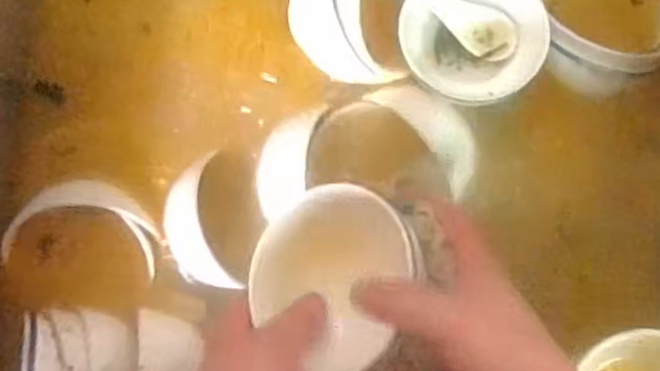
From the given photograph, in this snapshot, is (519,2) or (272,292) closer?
(272,292)

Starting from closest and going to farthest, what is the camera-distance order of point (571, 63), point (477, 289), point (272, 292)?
point (477, 289)
point (272, 292)
point (571, 63)

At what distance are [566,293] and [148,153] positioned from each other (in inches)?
13.29

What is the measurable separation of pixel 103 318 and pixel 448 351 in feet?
0.943

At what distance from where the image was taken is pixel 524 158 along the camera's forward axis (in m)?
0.580

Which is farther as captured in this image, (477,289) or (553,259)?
(553,259)

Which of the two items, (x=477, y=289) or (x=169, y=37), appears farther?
(x=169, y=37)

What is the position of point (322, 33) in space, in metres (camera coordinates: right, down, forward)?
(-0.004, -0.114, 0.580)

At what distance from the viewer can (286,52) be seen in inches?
23.79

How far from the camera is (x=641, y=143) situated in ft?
1.871

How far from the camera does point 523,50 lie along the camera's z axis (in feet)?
1.899

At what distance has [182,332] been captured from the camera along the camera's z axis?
584 millimetres

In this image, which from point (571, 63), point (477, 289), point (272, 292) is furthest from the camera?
point (571, 63)

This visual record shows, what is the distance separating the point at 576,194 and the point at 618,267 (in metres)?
0.068

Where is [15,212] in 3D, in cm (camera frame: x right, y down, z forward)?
(-22.0, 1.8, 59.2)

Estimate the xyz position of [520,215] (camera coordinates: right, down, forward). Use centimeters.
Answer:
(14.9, 2.3, 58.8)

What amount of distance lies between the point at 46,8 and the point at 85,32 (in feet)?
0.099

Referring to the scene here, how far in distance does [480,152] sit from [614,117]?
10.7cm

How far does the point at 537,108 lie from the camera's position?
1.873ft

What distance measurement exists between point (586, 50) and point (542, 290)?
190 mm

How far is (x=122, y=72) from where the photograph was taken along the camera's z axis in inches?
23.69

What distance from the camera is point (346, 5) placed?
21.12 inches

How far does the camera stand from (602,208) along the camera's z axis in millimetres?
584
